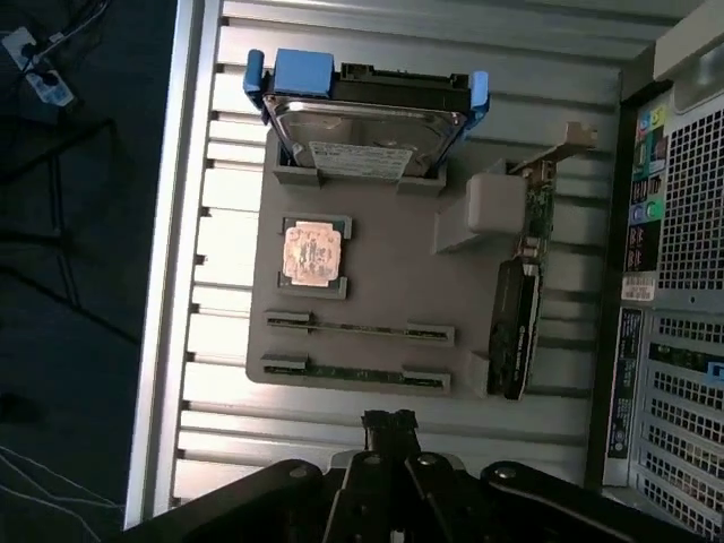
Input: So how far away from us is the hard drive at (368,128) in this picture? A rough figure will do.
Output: 23 cm
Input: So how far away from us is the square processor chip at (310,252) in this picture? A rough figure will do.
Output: 34 cm
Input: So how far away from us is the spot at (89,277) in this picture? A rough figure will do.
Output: 117 cm
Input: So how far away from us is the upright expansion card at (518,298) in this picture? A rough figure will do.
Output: 29 cm
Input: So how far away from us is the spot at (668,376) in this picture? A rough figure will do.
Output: 32 cm
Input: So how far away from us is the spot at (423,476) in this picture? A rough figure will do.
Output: 10 cm
